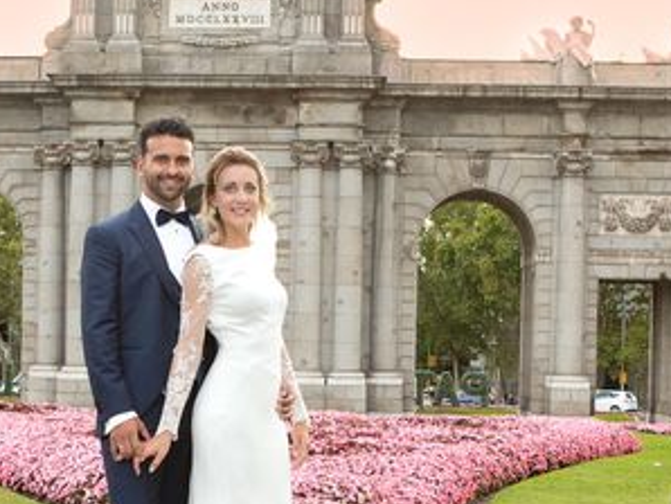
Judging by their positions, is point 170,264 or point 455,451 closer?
point 170,264

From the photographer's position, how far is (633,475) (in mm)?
23311

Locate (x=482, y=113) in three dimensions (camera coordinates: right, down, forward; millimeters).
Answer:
(4021, -3790, 38526)

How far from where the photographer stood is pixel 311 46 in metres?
36.4

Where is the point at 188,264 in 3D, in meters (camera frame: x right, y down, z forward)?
(-0.68, 0.06, 6.24)

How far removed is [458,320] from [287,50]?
114 feet

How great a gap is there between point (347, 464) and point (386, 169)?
64.7ft

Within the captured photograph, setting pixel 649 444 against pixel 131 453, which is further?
pixel 649 444

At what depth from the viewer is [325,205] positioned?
36628 mm

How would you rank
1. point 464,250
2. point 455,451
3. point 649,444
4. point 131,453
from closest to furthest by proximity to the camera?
1. point 131,453
2. point 455,451
3. point 649,444
4. point 464,250

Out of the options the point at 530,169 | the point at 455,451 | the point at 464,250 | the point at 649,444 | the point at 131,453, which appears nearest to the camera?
the point at 131,453

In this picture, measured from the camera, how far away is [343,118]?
3632 cm

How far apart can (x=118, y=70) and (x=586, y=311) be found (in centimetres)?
1434

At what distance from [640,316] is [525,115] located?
42998 mm

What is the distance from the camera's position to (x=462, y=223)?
68.5 meters

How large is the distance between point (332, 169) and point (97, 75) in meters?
6.67

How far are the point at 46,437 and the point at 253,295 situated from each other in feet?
55.5

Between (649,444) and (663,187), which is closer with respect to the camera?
(649,444)

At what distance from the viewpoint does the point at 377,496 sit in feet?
51.3

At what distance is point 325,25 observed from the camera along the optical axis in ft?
120

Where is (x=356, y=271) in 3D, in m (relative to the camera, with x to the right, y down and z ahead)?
(0.56, 0.51, 36.60)

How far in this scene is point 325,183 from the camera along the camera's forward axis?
120 ft

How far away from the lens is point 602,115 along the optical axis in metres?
38.8
